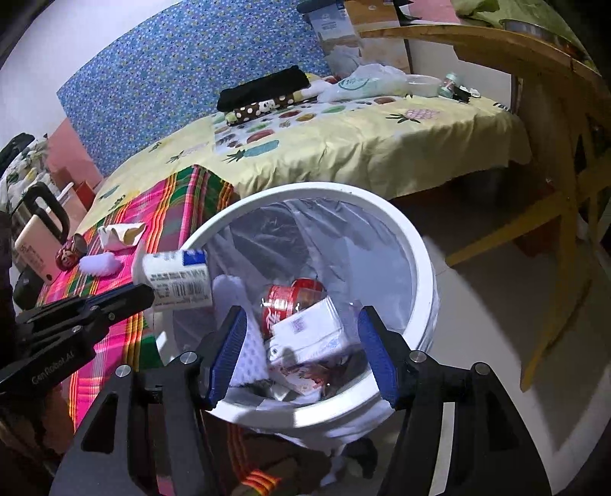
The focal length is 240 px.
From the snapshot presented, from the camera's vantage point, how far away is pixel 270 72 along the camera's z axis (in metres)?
1.04

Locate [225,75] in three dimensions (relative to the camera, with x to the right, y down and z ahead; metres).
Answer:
(-0.416, -0.997, 0.990)

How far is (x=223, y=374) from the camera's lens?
0.07 metres

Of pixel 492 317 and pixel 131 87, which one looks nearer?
pixel 492 317

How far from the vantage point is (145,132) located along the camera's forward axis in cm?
106.2

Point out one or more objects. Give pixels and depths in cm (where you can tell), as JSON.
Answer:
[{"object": "cup", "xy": [176, 279], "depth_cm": 15.1}, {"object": "small red can", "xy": [69, 256]}, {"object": "purple-and-white milk carton", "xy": [306, 332]}, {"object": "kettle", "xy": [38, 237]}, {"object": "white bin", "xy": [382, 206], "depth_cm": 20.3}]

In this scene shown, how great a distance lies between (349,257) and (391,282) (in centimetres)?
7.8

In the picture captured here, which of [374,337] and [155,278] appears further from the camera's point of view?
[155,278]

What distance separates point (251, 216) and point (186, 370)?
0.22m

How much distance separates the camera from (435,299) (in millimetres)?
136

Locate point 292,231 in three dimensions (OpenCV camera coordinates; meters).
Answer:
(-0.009, -0.028, 0.291)

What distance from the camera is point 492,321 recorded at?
51.0 centimetres

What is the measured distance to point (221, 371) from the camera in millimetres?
74

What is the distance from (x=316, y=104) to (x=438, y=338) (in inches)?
36.97

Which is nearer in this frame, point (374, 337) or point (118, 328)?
point (374, 337)

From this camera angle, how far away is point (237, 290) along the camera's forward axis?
0.732 feet

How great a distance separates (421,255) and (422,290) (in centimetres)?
3.2

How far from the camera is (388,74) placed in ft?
2.19
